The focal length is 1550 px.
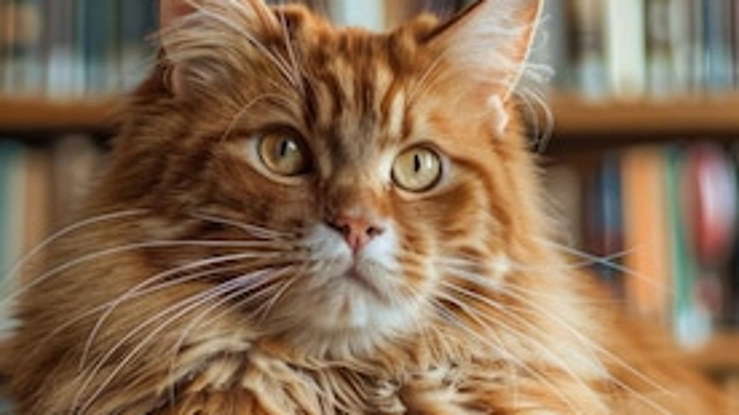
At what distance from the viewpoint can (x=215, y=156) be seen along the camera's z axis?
3.75 feet

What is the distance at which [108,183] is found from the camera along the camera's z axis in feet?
3.98

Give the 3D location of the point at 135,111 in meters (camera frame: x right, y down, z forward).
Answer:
(-0.19, -0.08, 1.24)

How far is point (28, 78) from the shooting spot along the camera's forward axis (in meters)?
2.41

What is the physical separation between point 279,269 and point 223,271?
0.04 m

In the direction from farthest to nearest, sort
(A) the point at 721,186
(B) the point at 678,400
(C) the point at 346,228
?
(A) the point at 721,186
(B) the point at 678,400
(C) the point at 346,228

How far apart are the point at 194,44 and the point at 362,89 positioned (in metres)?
0.15

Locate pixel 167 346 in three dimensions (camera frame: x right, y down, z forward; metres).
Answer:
(-0.15, 0.10, 1.11)

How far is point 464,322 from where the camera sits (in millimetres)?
1151

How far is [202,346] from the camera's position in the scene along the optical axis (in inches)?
43.3

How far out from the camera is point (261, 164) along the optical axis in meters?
1.13

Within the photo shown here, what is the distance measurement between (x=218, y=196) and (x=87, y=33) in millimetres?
1352

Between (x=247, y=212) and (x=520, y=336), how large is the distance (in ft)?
0.75

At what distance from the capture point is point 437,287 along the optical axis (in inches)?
44.6

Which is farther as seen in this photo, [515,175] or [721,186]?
[721,186]

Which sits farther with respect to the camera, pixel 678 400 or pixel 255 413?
pixel 678 400

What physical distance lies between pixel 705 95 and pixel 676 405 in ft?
3.71

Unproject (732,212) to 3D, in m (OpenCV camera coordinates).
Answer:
(0.56, 0.01, 2.41)

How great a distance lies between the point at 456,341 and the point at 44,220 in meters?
1.41

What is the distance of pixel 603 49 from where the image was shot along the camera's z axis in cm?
240

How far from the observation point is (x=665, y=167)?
242cm

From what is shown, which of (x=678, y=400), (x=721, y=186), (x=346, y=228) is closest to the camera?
(x=346, y=228)
